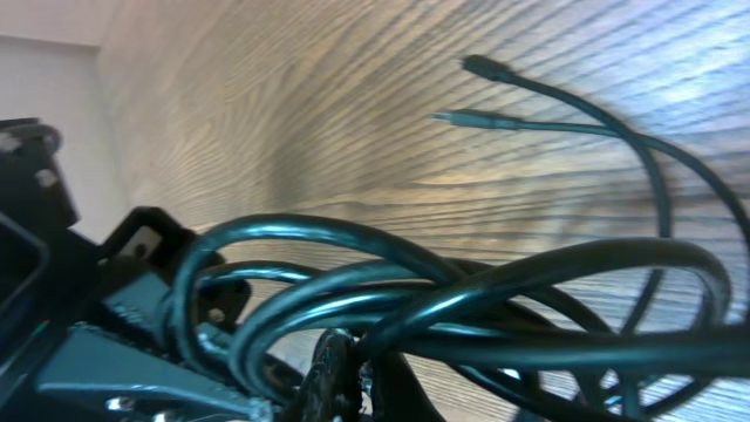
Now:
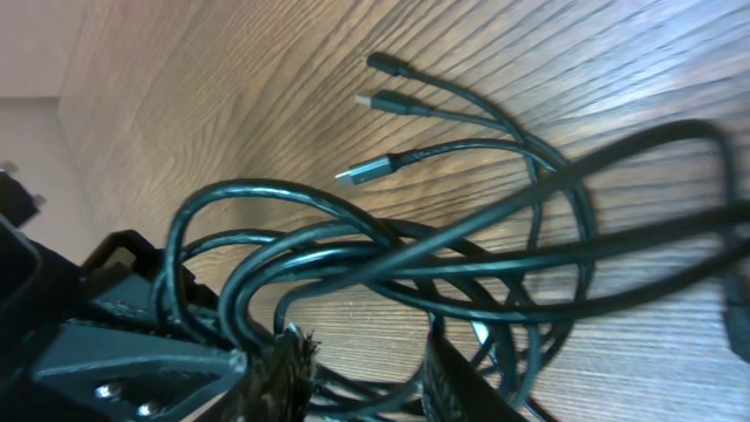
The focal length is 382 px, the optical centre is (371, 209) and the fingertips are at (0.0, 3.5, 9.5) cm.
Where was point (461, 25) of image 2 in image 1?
[560, 16]
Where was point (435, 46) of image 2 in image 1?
[525, 36]
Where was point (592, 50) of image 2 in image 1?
[720, 61]
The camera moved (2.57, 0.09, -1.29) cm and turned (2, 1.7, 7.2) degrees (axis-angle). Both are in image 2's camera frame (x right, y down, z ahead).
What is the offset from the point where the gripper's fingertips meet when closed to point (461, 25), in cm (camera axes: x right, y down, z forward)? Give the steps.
Match in image 1: (560, 16)
Lens distortion: small
Corrected for the turn = (560, 16) rotated by (-2, -1.7, -7.2) degrees = (519, 14)
Shift in x = 519 - 461 = 58 px
Pixels from centre = 519 - 371 = 148 px
Depth = (focal length * move right - pixels from centre * move ahead) / shift = (382 * 2.57 - 148 * (-1.29)) / 58 = (981.74 - (-190.92)) / 58 = 1172.66 / 58 = 20.2 cm
Right of the camera = (x - centre x) * depth / focal length = (461 - 371) * 20.2 / 382 = 4.8 cm
Down from the camera = (y - centre y) * depth / focal length = (25 - 209) * 20.2 / 382 = -9.7 cm
Offset = (right, down, depth) - fingertips = (4.8, -9.7, 20.2) - (0.0, 3.5, 9.5) = (4.8, -13.2, 10.7) cm
Would the fingertips close on that exact spot? no
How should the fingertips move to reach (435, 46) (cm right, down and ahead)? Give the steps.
Match in image 1: (525, 36)
Lens distortion: small
Corrected for the turn = (525, 36) rotated by (-2, -1.7, -7.2) degrees = (488, 37)
Shift in x = 488 - 435 = 53 px
Pixels from centre = 488 - 371 = 117 px
Depth = (focal length * move right - pixels from centre * move ahead) / shift = (382 * 2.57 - 117 * (-1.29)) / 53 = (981.74 - (-150.93)) / 53 = 1132.67 / 53 = 21.4 cm
Right of the camera = (x - centre x) * depth / focal length = (435 - 371) * 21.4 / 382 = 3.6 cm
Down from the camera = (y - centre y) * depth / focal length = (46 - 209) * 21.4 / 382 = -9.1 cm
Offset = (right, down, depth) - fingertips = (3.6, -9.1, 21.4) - (0.0, 3.5, 9.5) = (3.6, -12.6, 11.9) cm
Would the fingertips close on that exact spot? no
